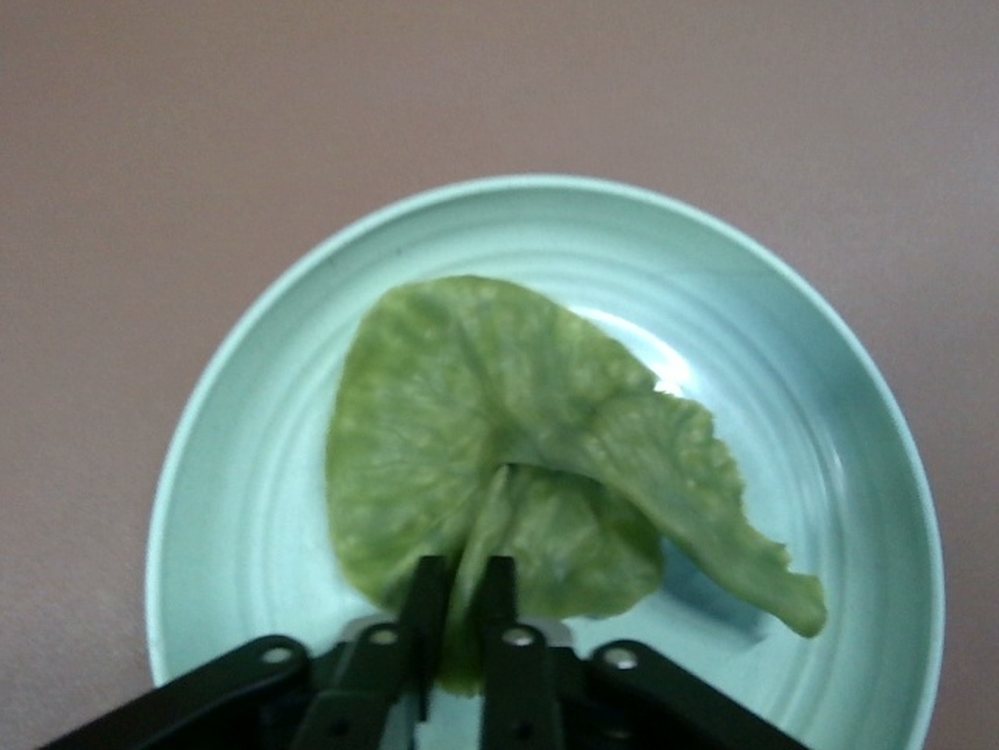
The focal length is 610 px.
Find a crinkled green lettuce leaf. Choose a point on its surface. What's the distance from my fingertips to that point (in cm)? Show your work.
Where the fingertips would meet: pixel (466, 610), depth ≈ 16.4 cm
Crinkled green lettuce leaf: pixel (497, 428), depth ≈ 16.3 cm
Forward = object depth - fingertip depth = 16.3 - 16.4 = -0.1 cm
Right of the fingertips ≈ 0.8 cm
Down from the fingertips ≈ -5.0 cm
Distance = √(forward² + right² + down²) = √((-0.1)² + 0.8² + (-5.0)²) = 5.1 cm
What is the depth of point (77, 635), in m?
0.154
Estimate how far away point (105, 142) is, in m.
0.183
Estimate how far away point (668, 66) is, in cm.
21.0
